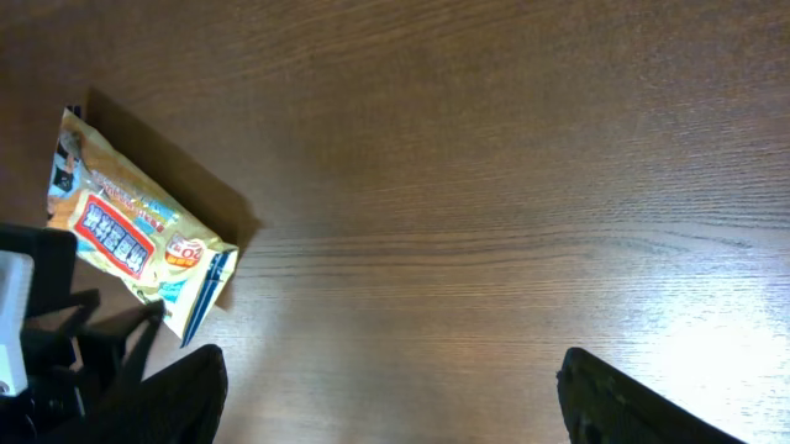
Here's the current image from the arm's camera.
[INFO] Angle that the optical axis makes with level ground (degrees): 65°
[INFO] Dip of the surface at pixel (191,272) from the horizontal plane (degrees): 13°
